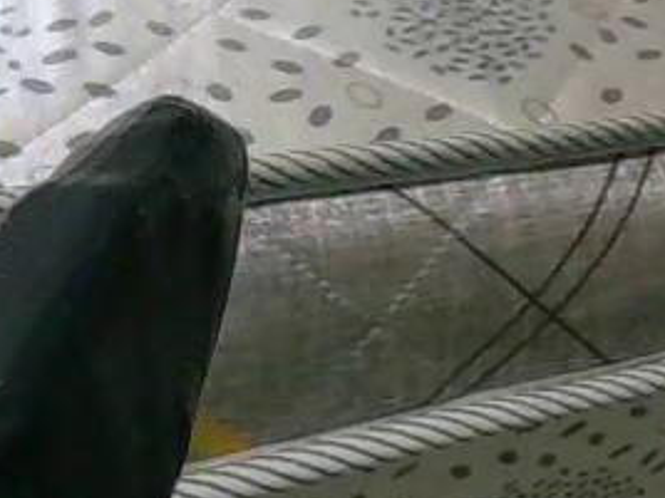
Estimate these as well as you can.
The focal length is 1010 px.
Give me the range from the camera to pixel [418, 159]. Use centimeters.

That's 24.9 centimeters.

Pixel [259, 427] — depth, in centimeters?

The depth is 25.0 centimeters.

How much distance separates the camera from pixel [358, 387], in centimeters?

25.4 centimeters, roughly.

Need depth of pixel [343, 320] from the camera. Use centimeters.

Maybe 24.4 centimeters.

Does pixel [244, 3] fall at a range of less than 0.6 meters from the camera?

yes

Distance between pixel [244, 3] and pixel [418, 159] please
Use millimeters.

I get 79 millimeters.

